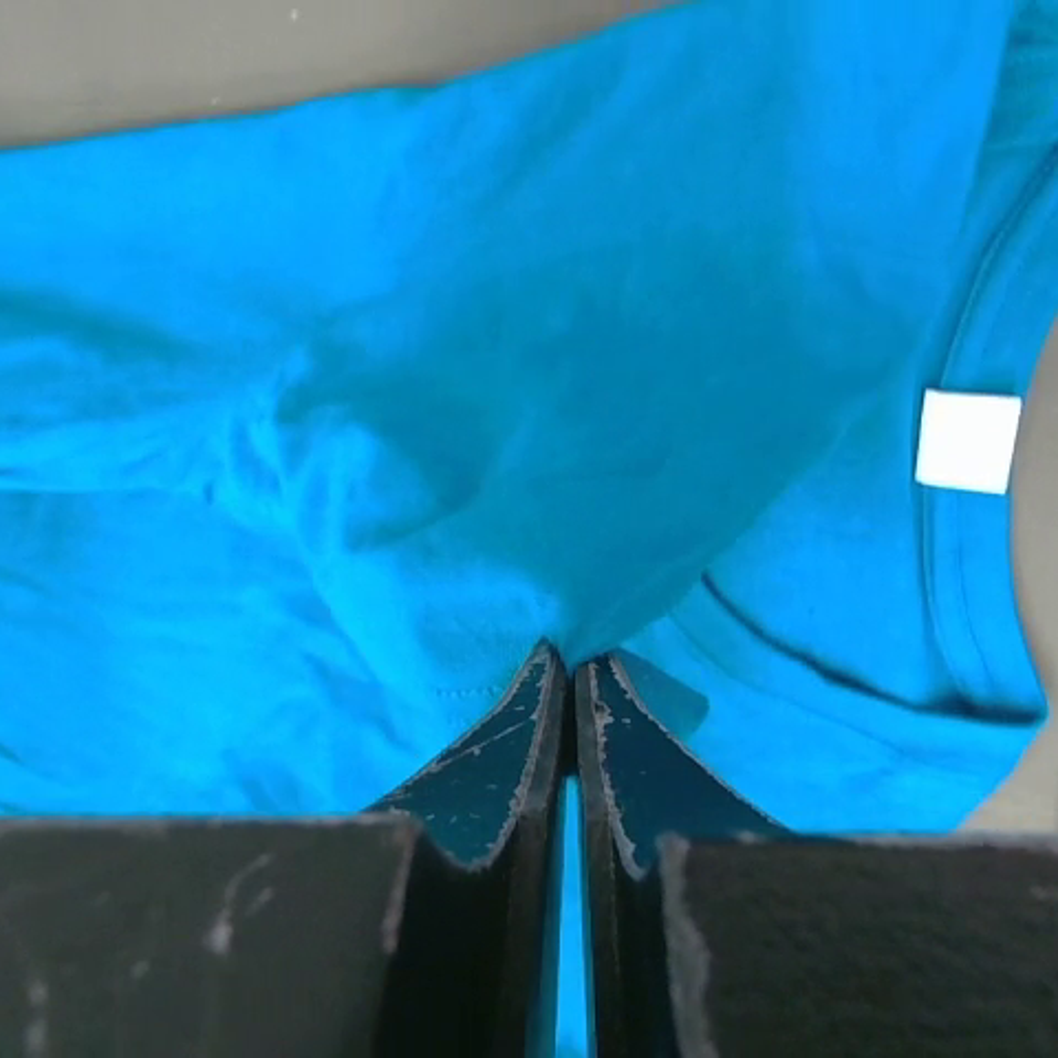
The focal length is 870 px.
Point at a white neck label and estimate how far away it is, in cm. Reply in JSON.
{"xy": [968, 439], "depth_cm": 23.3}
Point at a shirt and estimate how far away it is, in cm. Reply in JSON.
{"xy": [441, 375], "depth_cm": 25.8}
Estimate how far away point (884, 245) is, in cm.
21.7
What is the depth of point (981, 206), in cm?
21.3
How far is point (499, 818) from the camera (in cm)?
7.4
